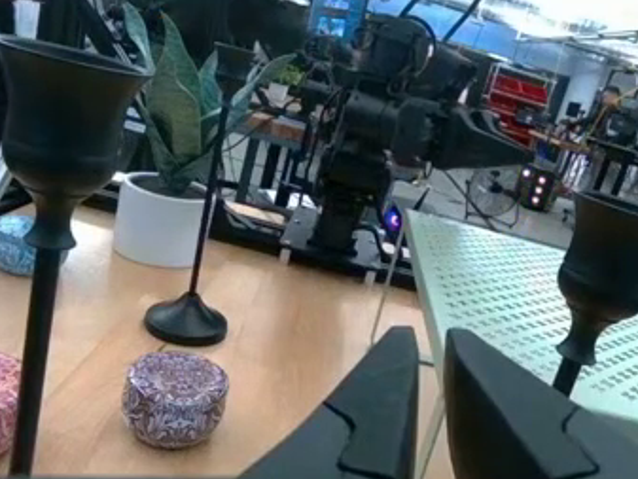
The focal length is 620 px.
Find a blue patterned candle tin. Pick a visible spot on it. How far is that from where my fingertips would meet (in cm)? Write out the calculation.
Where the fingertips would meet: at (436, 354), depth ~ 10.9 cm
Blue patterned candle tin: at (16, 266), depth ~ 51.5 cm
Forward = object depth - fingertip depth = 51.5 - 10.9 = 40.6 cm
Right of the fingertips ~ -31.5 cm
Down from the fingertips ~ -0.5 cm
Straight-line distance = sqrt(forward**2 + right**2 + down**2) = sqrt(40.6**2 + (-31.5)**2 + (-0.5)**2) = 51.4 cm
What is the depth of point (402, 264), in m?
0.79
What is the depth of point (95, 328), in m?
0.48
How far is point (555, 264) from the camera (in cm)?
51.7
